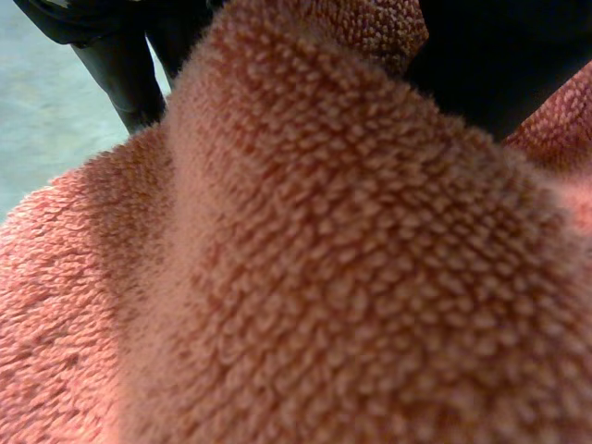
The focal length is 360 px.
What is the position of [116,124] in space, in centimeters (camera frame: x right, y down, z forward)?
(-35.1, -19.6, 70.0)

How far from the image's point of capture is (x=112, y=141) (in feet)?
2.247

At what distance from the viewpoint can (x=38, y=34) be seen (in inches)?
30.08

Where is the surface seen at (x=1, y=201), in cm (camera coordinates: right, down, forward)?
(-51.6, -4.2, 62.8)

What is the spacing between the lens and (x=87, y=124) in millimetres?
696

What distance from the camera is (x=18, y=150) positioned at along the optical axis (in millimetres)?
666

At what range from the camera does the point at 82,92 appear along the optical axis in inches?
28.41

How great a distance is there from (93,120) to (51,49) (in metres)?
0.213

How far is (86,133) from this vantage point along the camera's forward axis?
68.9 cm

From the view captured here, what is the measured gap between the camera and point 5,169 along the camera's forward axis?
2.134 feet

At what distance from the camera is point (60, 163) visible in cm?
66.2

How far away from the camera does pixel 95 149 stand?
26.61 inches

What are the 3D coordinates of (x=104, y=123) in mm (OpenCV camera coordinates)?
(-374, -197, 699)
